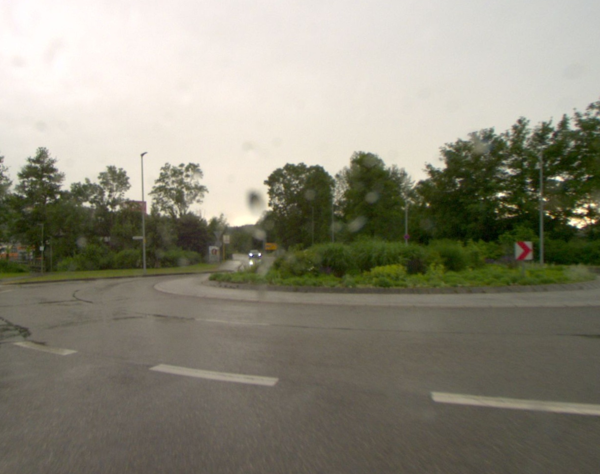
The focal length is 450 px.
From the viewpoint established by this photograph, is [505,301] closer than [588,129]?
Yes

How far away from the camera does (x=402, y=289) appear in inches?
523

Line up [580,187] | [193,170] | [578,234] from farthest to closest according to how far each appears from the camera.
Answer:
[193,170]
[578,234]
[580,187]

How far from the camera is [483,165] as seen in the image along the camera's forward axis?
44356 mm

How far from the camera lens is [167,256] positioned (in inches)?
1976

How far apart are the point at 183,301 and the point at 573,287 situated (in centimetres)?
1071

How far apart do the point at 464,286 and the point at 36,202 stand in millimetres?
52421

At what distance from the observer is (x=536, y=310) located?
11.3 metres

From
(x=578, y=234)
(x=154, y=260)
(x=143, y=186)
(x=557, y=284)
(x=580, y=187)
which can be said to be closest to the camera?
(x=557, y=284)

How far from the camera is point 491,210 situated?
39215 mm

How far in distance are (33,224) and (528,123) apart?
180 ft

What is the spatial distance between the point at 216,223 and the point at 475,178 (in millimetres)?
38451

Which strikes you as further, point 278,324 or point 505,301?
point 505,301

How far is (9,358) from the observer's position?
5.88m

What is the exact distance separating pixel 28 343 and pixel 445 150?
40911 millimetres

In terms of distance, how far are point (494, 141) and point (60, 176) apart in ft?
159

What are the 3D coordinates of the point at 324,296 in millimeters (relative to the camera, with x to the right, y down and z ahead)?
(500, 1672, 12974)

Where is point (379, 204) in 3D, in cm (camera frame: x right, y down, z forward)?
(747, -333, 5138)

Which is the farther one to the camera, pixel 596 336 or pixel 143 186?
pixel 143 186

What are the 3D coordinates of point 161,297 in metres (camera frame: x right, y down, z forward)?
(-4.41, 1.88, 13.35)

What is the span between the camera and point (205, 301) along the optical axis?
41.2 feet

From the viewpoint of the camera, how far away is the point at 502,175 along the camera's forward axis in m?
43.3

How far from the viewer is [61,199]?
181ft
